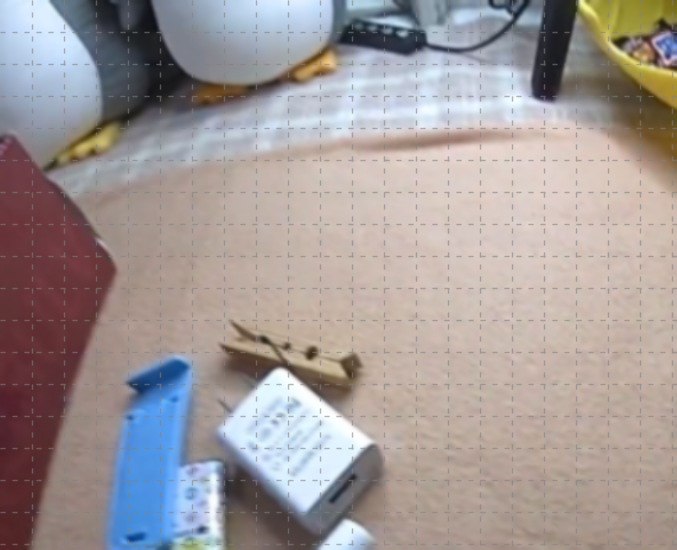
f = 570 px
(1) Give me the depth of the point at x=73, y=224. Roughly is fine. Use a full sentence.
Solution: In camera coordinates, the point at x=73, y=224 has a depth of 27 centimeters.
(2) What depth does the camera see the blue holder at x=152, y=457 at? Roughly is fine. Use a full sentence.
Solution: In this image, the depth of the blue holder at x=152, y=457 is roughly 20 centimeters.
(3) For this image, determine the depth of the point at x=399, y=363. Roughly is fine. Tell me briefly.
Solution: The point at x=399, y=363 is at a depth of 21 centimeters.
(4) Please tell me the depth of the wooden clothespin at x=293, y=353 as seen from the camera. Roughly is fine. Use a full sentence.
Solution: The estimated depth of the wooden clothespin at x=293, y=353 from the camera is 21 centimeters.
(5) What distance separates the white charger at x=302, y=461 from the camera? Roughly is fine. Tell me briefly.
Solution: The white charger at x=302, y=461 sits 17 centimeters from the camera.
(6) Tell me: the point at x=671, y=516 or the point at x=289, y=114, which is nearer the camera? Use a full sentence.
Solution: Comparing the point at x=671, y=516 and the point at x=289, y=114, the smaller distance from the camera belongs to the point at x=671, y=516.
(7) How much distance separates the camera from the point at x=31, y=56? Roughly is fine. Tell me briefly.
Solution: The point at x=31, y=56 is at a depth of 35 centimeters.
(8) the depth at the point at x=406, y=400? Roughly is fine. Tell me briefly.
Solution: The point at x=406, y=400 sits 20 centimeters from the camera.
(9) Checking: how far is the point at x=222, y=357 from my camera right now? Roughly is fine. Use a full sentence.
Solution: The estimated depth of the point at x=222, y=357 from the camera is 24 centimeters.
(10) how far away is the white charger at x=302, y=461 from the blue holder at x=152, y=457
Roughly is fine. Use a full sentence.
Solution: The distance of the blue holder at x=152, y=457 from the white charger at x=302, y=461 is about 7 centimeters.
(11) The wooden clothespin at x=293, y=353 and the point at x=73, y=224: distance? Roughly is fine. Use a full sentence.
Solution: The real-world distance between the wooden clothespin at x=293, y=353 and the point at x=73, y=224 is approximately 14 centimeters.
